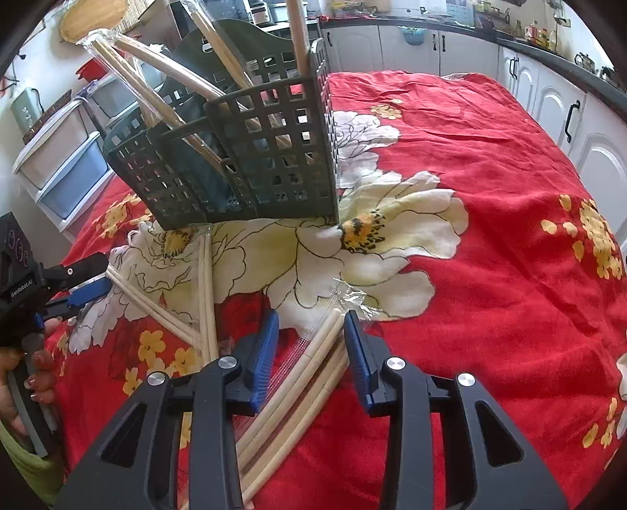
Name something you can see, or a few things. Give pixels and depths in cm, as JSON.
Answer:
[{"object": "red cloth", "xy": [489, 195], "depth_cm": 14.4}, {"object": "caddy", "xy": [250, 156], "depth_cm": 13.6}]

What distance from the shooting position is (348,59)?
1313mm

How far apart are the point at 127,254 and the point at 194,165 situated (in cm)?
13.7

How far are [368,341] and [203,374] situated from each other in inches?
2.53

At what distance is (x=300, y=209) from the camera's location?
0.551 feet

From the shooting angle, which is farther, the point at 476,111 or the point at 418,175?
the point at 476,111

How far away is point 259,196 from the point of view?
165 mm

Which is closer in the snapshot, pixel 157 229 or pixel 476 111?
pixel 157 229

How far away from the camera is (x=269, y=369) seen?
8.7 cm

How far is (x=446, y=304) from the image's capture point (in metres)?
0.118

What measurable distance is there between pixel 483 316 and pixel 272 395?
0.407 feet

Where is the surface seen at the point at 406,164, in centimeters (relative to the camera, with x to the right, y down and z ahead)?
(8.2, -8.0, 18.5)

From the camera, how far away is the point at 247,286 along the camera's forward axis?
15.0 centimetres

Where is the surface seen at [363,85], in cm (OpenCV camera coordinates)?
(8.8, -29.2, 32.4)

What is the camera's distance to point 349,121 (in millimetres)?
250

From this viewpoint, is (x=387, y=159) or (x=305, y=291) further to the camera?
(x=387, y=159)

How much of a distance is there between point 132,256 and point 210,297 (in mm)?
129

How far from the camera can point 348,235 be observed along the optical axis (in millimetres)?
150
